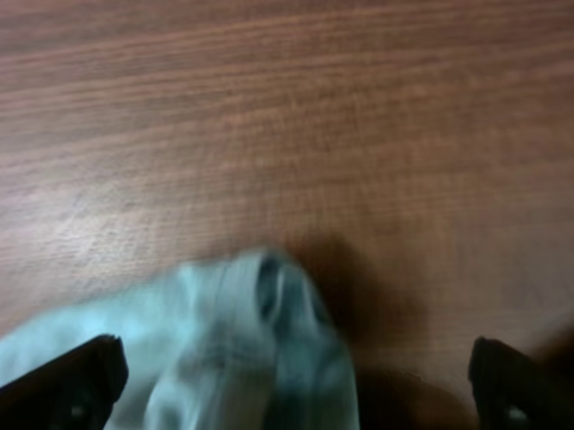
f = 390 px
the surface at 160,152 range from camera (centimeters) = 14
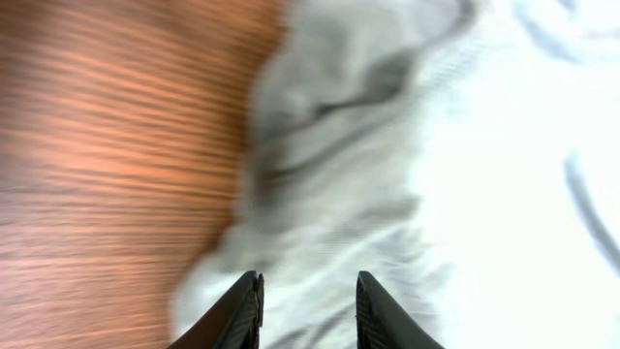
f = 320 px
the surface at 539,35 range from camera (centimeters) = 15
